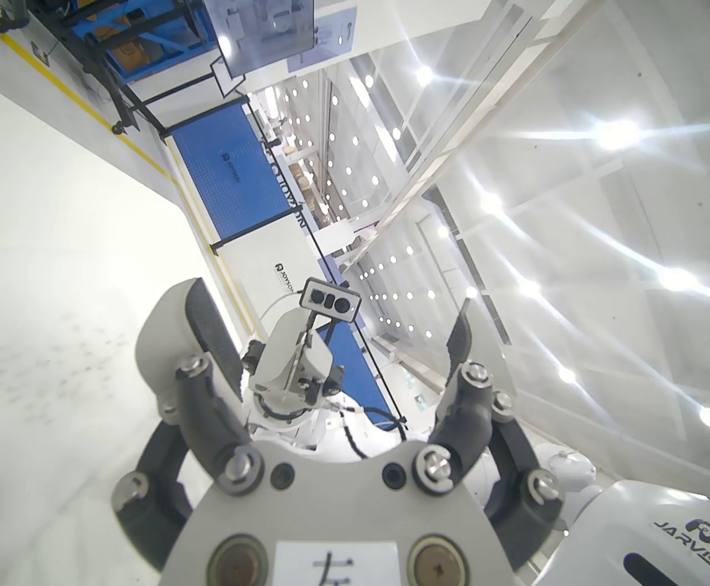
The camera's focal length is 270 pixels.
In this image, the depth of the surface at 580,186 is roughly 3382 mm.
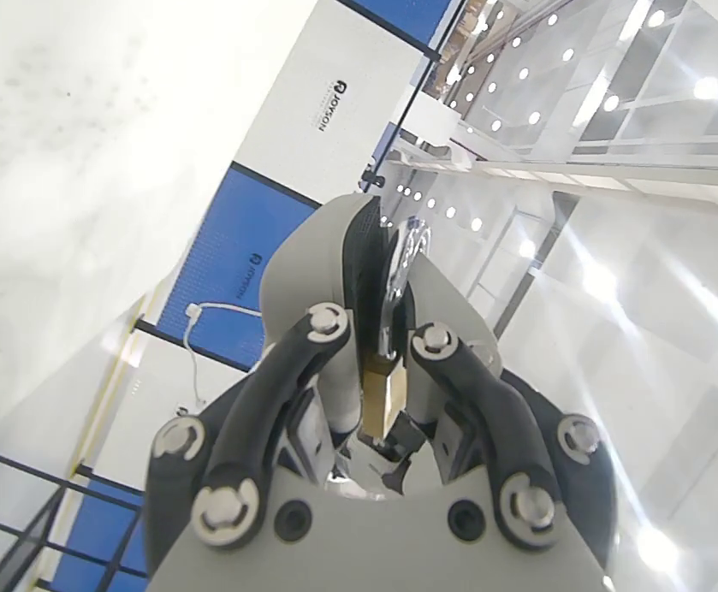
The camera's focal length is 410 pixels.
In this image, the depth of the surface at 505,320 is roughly 5591 mm.
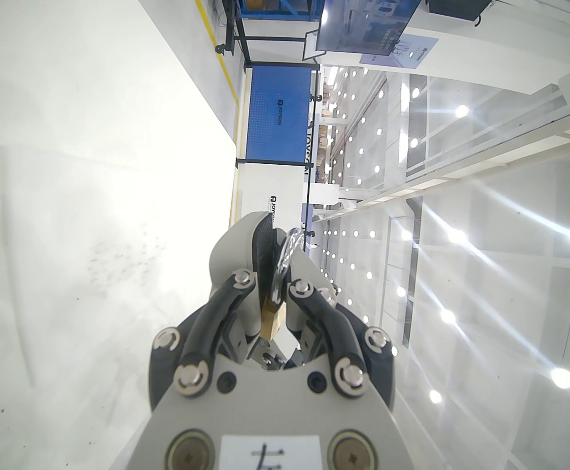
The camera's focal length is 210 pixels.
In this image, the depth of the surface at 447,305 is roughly 3953 mm.
